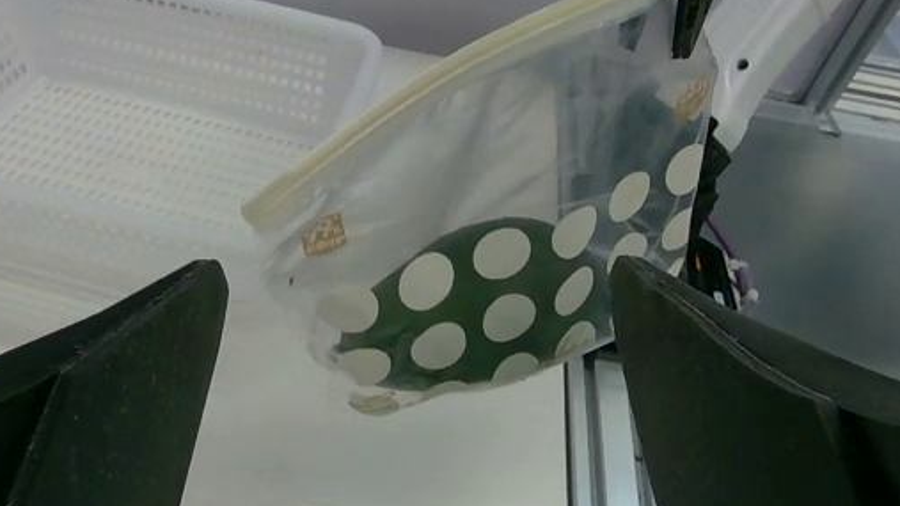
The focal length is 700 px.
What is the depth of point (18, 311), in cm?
45.4
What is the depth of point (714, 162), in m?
0.447
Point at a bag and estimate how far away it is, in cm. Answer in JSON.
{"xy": [442, 244], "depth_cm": 19.1}
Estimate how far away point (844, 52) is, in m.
0.726
